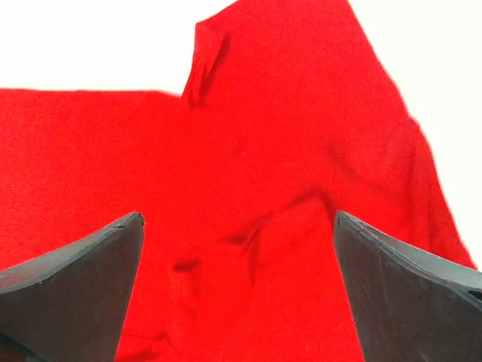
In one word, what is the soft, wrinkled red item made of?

Fabric

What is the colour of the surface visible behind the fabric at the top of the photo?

White

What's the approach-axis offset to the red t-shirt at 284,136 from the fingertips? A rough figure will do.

13 cm along the approach axis.

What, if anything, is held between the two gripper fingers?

Nothing appears to be held between the gripper fingers, which are open.

